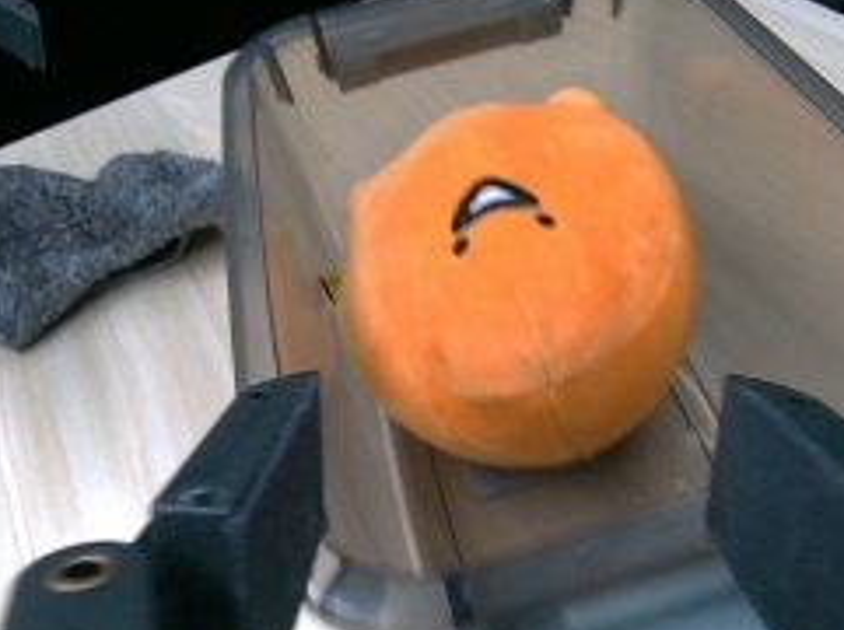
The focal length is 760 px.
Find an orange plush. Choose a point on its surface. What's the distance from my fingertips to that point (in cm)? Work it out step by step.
Where the fingertips would meet: at (504, 415), depth ≈ 11.2 cm
Orange plush: at (520, 292), depth ≈ 21.0 cm
Forward = object depth - fingertip depth = 21.0 - 11.2 = 9.8 cm
Right of the fingertips ≈ 1.2 cm
Down from the fingertips ≈ -2.8 cm
Total distance = sqrt(forward^2 + right^2 + down^2) = sqrt(9.8^2 + 1.2^2 + (-2.8)^2) = 10.3 cm
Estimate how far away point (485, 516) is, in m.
0.283
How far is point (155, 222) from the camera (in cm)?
36.3
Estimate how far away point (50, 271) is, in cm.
37.1
